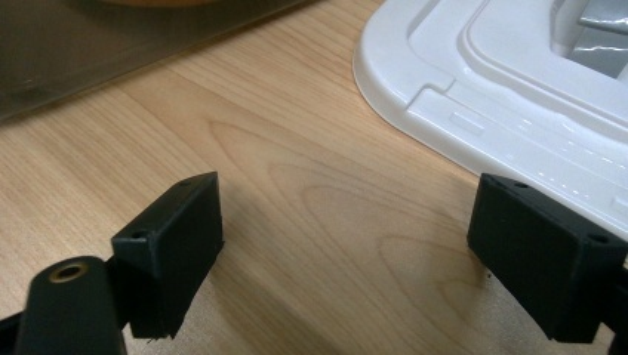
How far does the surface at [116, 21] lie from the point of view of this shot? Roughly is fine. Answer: The camera is 6 inches from the surface at [116, 21].
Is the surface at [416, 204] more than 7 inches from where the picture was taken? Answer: no
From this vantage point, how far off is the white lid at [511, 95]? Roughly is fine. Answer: Close to 5 inches.
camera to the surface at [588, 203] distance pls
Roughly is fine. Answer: Close to 4 inches.
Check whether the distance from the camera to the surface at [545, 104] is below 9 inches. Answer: yes
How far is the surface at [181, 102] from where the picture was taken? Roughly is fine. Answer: Somewhere near 5 inches.
